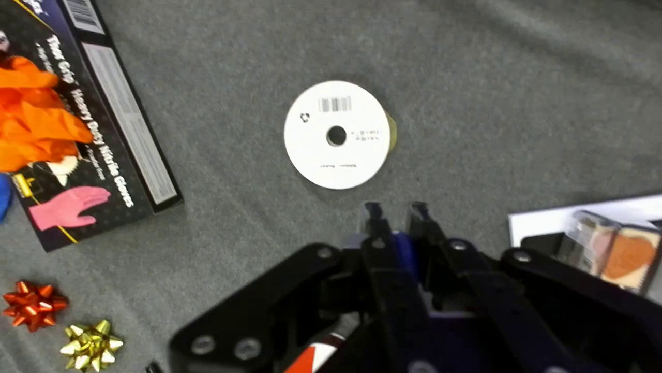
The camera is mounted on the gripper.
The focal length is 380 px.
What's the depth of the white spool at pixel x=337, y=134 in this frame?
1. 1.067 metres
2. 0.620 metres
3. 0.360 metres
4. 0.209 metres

3

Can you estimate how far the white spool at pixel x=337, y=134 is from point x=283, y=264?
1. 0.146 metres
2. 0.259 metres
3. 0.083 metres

2

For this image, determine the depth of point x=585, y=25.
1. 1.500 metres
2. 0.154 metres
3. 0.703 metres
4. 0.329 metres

4

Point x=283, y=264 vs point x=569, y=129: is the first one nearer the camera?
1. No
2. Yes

2

